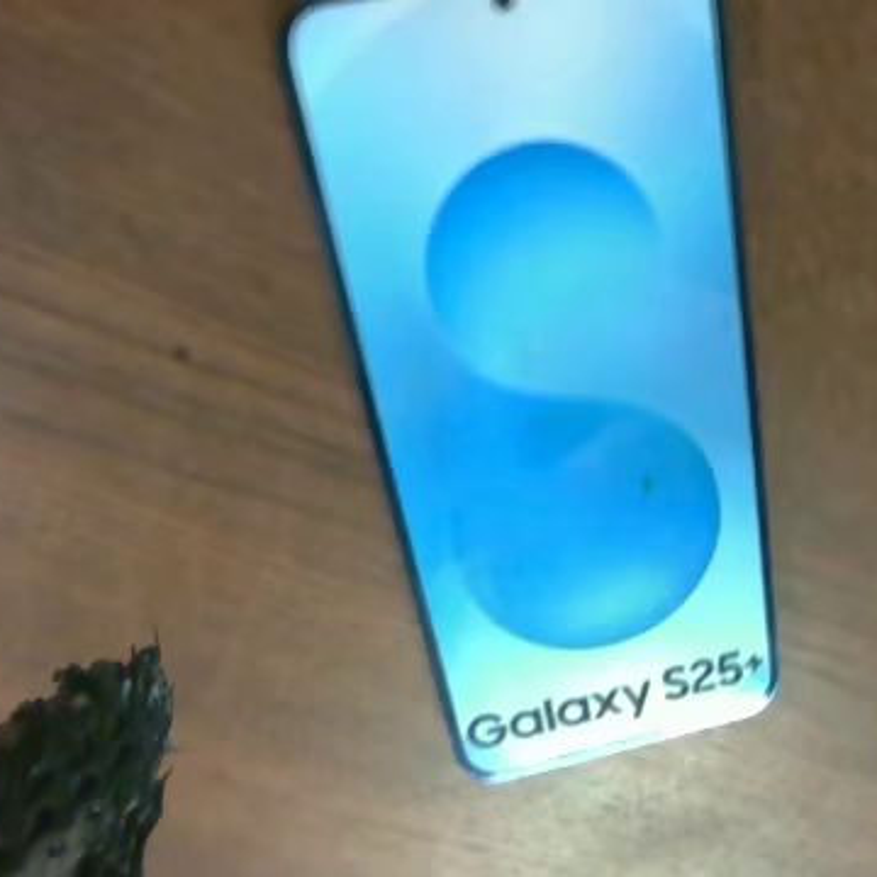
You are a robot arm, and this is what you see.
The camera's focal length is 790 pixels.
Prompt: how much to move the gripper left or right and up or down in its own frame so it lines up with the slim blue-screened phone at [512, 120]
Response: Left by 0.006 m and up by 0.061 m.

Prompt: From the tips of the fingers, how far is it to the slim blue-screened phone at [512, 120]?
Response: 0.099 m.

